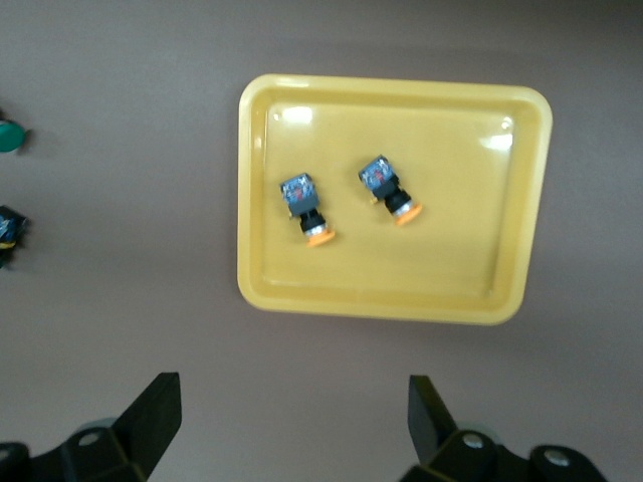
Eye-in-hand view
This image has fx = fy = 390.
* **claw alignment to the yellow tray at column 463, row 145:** right by 0.17 m, up by 0.14 m
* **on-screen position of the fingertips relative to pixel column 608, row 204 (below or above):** below
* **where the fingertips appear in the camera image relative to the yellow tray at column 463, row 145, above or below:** below
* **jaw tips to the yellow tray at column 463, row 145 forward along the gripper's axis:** 0.29 m
